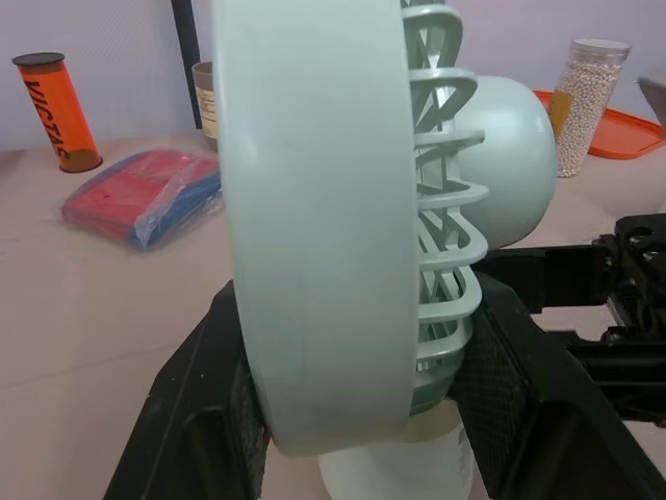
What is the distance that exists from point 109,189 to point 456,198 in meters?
0.400

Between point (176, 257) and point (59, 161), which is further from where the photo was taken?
point (59, 161)

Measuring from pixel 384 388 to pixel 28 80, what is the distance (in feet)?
1.687

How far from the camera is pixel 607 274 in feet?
0.454

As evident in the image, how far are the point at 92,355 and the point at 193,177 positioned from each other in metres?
0.195

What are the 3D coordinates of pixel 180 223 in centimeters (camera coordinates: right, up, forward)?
(-14.5, 2.5, 38.5)

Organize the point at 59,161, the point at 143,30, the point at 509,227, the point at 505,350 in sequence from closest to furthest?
the point at 505,350, the point at 509,227, the point at 59,161, the point at 143,30

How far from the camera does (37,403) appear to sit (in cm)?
24.1

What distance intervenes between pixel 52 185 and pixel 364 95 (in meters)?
0.506

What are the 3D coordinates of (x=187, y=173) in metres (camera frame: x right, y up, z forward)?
(-0.146, 0.076, 0.408)

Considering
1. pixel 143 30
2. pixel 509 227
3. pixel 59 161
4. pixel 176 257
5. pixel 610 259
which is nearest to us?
pixel 509 227

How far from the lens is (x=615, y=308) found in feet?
0.450

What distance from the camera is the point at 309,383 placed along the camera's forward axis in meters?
0.061

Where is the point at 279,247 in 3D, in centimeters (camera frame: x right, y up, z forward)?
(-0.8, 0.0, 5.6)

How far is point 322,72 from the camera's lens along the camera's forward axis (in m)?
0.057

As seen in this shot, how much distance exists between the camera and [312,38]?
5.7 centimetres

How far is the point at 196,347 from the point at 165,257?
31.3 cm

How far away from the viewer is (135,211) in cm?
35.5

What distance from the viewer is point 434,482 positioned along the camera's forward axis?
0.159m

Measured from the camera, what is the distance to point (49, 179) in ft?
1.506

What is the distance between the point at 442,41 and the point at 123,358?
0.909 feet

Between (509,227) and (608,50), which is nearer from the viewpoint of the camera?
(509,227)

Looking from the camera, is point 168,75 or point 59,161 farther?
point 168,75
